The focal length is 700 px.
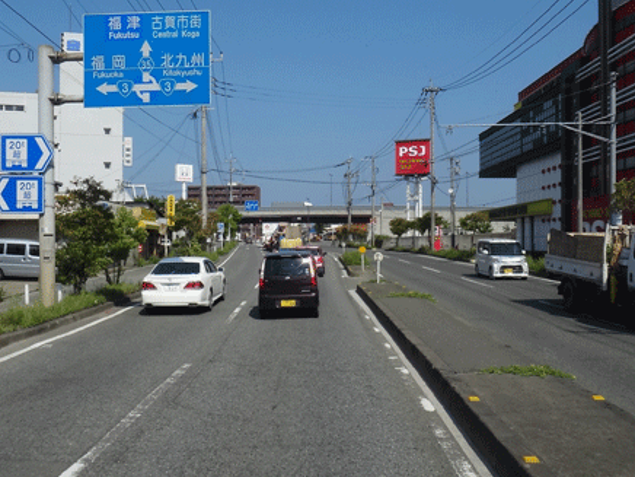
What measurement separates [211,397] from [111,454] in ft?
7.76

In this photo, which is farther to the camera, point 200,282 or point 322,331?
point 200,282

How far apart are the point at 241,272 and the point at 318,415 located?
34142 millimetres

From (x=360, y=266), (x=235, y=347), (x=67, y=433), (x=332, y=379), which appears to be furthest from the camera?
(x=360, y=266)

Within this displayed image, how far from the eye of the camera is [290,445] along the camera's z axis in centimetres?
617

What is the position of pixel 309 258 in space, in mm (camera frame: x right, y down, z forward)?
(-217, 534, 18204)

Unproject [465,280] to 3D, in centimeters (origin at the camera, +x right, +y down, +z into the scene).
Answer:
(662, 191, 3180)

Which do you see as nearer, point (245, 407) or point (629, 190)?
point (245, 407)

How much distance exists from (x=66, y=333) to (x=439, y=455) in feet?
34.4

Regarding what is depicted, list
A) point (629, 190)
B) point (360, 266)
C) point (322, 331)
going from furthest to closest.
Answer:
point (360, 266), point (629, 190), point (322, 331)

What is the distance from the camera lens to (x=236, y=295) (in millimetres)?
24937

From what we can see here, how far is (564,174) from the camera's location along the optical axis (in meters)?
57.9

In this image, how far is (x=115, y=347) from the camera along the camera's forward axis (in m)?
12.3

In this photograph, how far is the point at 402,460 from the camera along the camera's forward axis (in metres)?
5.79

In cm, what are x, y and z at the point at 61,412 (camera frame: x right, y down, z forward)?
(-273, 185, 736)

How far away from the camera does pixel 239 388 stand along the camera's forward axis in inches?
342

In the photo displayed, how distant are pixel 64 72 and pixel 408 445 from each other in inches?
2782

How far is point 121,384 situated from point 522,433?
5224 millimetres

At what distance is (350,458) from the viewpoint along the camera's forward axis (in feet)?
19.0

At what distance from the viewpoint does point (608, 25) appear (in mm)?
47003

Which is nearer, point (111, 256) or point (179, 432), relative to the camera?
point (179, 432)

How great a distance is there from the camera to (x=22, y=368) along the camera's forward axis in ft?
33.4

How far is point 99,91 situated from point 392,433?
1298 cm
